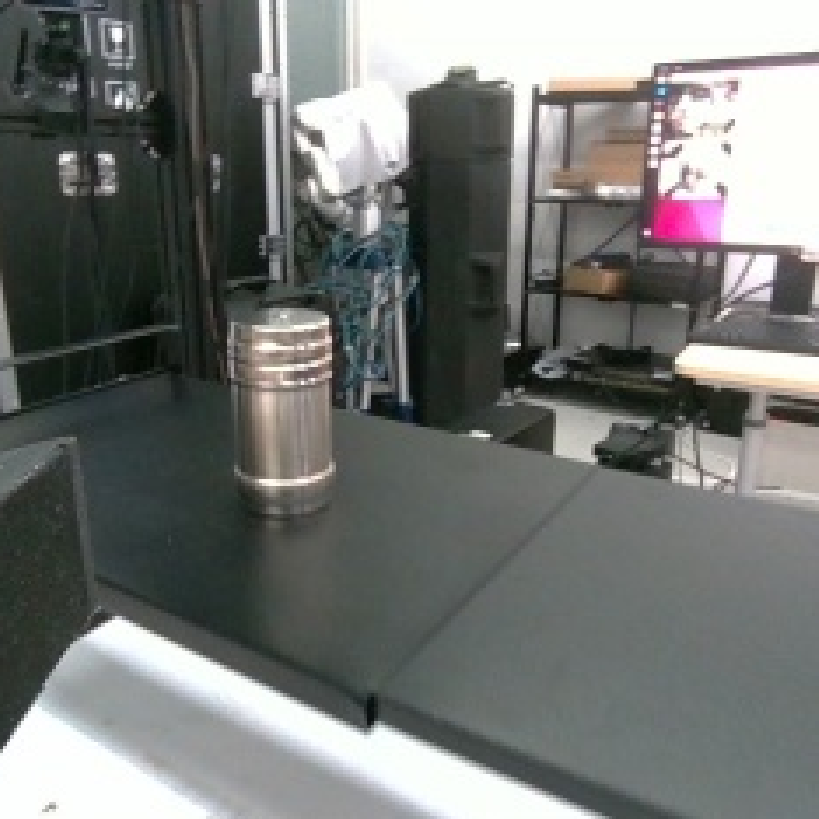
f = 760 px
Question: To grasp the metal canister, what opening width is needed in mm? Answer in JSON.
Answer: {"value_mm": 39}

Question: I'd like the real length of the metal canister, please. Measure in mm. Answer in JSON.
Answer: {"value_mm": 83}

